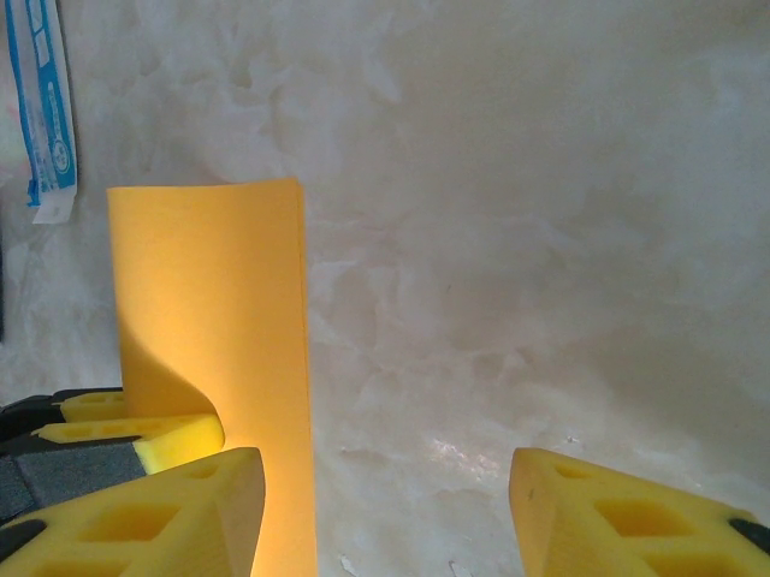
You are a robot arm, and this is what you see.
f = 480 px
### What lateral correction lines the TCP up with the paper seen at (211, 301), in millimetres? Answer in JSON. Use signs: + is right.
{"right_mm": -70}

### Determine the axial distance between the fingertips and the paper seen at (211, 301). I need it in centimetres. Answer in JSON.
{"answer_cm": 10.2}

